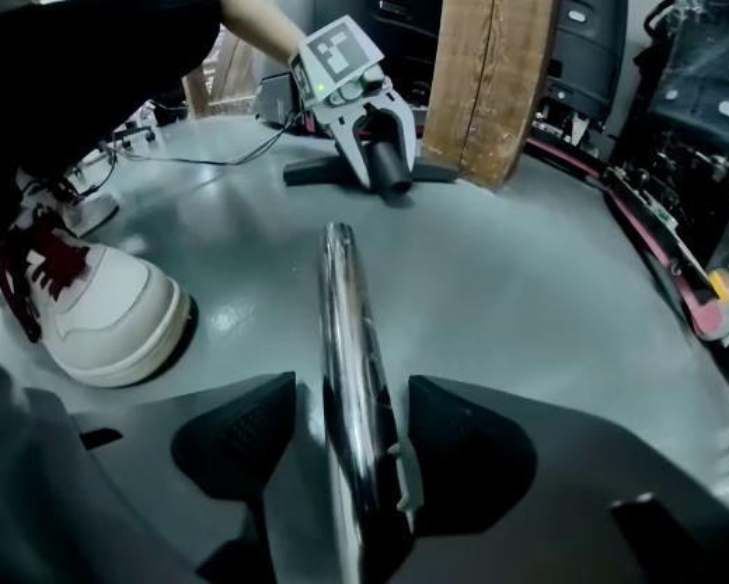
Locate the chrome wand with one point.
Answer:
(339, 281)

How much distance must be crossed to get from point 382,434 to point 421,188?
0.298 m

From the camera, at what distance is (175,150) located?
0.421m

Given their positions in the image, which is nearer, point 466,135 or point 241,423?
point 241,423

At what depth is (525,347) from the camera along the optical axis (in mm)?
143

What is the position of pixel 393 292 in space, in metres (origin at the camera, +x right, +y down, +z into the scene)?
(0.023, 0.001, 0.166)

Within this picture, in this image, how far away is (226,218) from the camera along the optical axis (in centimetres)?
21.3

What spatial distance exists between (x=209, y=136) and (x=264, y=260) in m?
0.721

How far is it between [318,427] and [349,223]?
18.4cm

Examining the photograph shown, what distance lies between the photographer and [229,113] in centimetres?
88.5

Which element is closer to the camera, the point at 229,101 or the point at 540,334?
the point at 540,334

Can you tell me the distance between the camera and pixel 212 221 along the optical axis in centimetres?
20.9

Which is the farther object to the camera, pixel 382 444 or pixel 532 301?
pixel 532 301

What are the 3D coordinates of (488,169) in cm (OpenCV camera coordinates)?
(19.7, -18.6, 27.4)

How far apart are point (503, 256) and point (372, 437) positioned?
217 mm

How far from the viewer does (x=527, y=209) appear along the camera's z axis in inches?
11.07

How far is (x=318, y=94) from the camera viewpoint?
0.160 m

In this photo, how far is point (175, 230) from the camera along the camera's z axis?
19.5 cm
